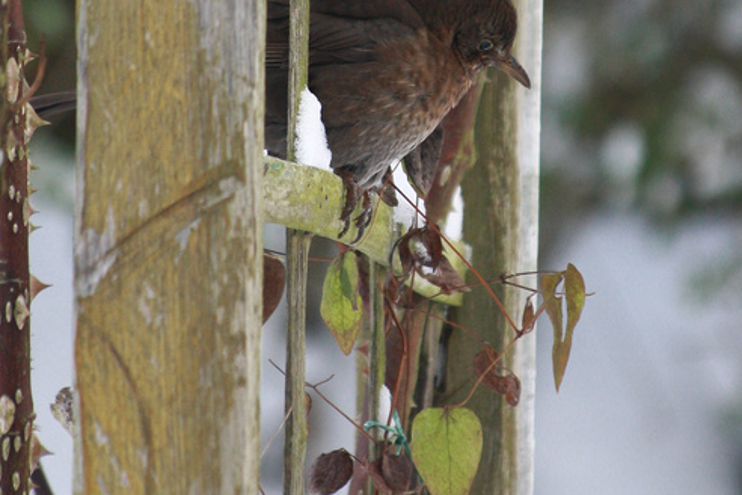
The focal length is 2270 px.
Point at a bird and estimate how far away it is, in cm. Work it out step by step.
Location: (379, 62)
Opposite edges: (38, 110), (516, 18)
Size in the image = sqrt((516 - 38)^2 + (110 - 18)^2) = 487 px
True size ≈ 22.7 cm
Depth = focal length * true size / size in the image = 2270 * 22.7 / 487 = 105.8 cm
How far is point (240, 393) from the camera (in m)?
0.804
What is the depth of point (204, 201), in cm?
81.4
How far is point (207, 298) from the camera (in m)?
0.809
